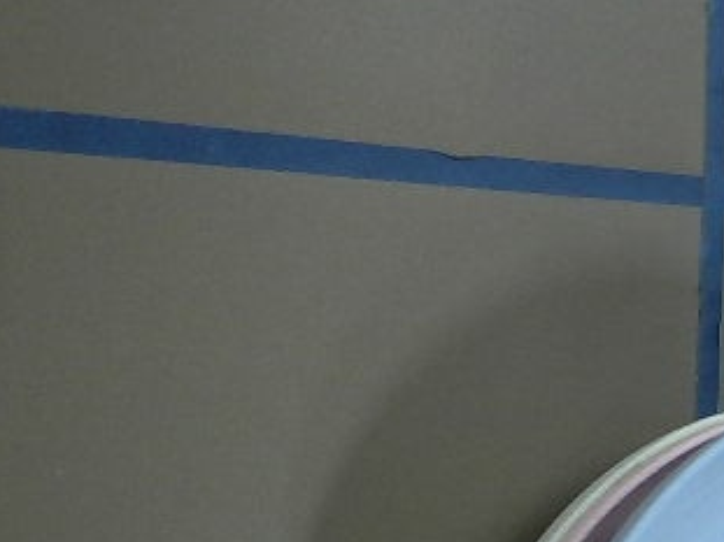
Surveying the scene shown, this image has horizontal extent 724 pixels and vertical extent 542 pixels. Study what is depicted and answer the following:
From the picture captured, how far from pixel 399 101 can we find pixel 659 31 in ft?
0.313

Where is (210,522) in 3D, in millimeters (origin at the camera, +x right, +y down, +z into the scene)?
(-40, 67, 291)

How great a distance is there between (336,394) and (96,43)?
0.110 meters

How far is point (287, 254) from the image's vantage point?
30.0 cm

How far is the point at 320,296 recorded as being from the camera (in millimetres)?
303

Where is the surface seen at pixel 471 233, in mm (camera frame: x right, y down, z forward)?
(32, -11, 320)

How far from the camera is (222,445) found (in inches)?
11.51

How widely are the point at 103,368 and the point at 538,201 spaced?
13.6 cm

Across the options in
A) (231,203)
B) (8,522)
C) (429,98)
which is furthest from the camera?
(429,98)

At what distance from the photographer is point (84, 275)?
0.922ft

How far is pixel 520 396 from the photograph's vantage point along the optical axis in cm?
32.4

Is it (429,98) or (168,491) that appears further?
(429,98)

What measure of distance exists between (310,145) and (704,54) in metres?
0.140

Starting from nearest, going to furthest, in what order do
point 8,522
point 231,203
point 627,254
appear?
point 8,522, point 231,203, point 627,254

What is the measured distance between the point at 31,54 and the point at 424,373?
0.436 ft

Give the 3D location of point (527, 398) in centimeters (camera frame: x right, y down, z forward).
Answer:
(5.0, 3.9, 32.5)

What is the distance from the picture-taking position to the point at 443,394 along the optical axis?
0.315m

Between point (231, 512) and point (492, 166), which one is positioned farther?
point (492, 166)

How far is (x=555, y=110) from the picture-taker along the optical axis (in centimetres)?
33.1

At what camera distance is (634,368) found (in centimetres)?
33.9

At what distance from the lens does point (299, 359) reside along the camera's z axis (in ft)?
0.985
